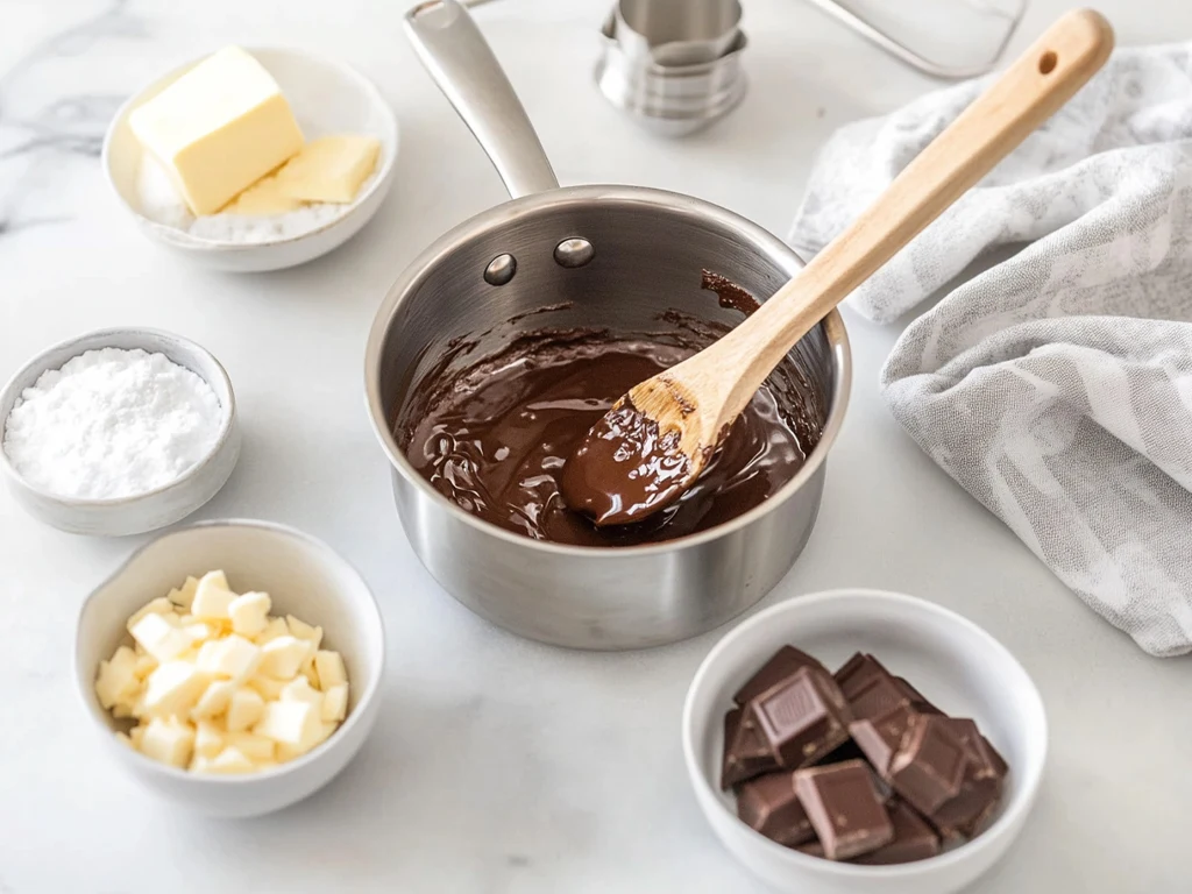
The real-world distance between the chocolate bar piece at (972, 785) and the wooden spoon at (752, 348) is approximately sixteen centimetres.
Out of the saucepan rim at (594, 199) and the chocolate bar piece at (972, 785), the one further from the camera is the saucepan rim.
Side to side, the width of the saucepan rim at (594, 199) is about sixteen centimetres.
